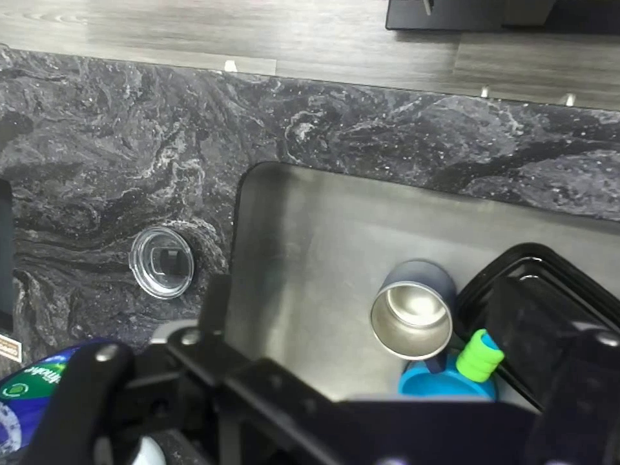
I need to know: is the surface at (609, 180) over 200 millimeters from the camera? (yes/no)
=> Yes.
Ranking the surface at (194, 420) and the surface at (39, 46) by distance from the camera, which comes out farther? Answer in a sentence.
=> The farther one is the surface at (39, 46).
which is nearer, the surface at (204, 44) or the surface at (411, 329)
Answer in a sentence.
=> The surface at (411, 329) is closest.
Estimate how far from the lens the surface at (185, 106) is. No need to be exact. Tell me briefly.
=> 520 millimeters from the camera.
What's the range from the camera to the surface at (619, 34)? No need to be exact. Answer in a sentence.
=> The depth is 966 millimeters.
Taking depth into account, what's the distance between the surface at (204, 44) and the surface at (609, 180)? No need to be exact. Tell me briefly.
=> Just about 1273 millimeters.
